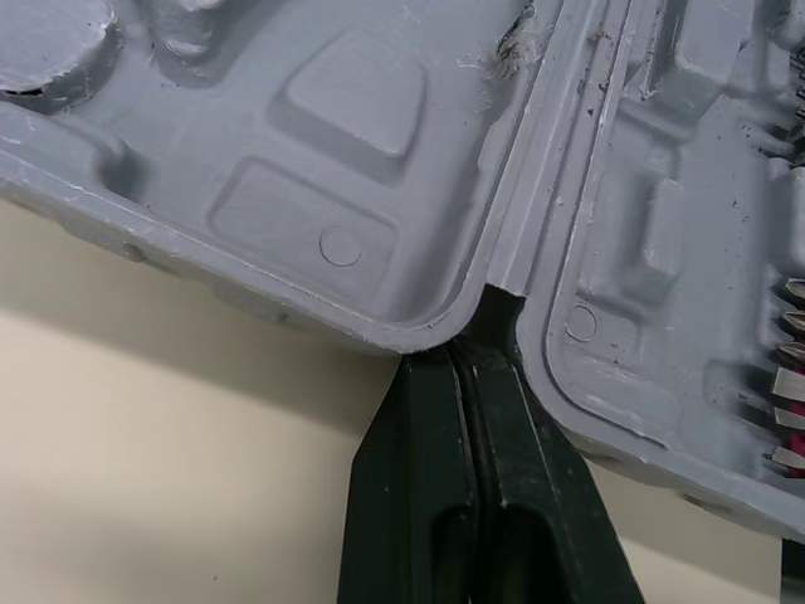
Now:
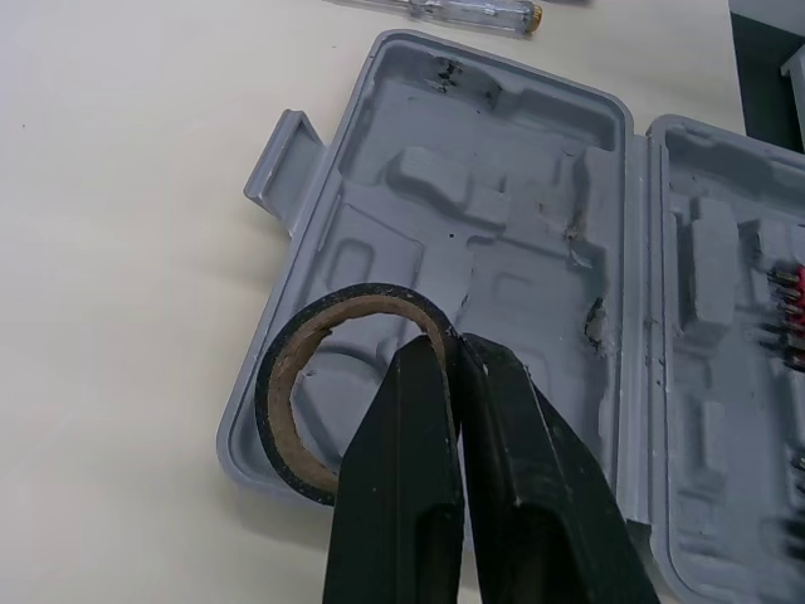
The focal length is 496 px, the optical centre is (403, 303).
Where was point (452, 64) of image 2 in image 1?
out of view
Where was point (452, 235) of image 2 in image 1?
out of view
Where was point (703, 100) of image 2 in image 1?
out of view
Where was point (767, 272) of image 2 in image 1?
[792, 48]
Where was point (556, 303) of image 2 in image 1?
[462, 6]
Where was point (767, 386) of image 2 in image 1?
[759, 192]
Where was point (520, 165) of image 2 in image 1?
out of view
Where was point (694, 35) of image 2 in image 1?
out of view
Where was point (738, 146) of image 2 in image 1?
out of view
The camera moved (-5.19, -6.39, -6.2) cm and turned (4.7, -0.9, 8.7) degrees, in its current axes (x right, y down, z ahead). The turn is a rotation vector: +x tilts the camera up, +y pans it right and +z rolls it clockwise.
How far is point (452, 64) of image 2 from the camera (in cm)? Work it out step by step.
In image 1: out of view, so can't triangulate
Estimated depth ≈ 22.1 cm
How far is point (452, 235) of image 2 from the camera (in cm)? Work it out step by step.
In image 1: out of view, so can't triangulate
Estimated depth ≈ 18.8 cm
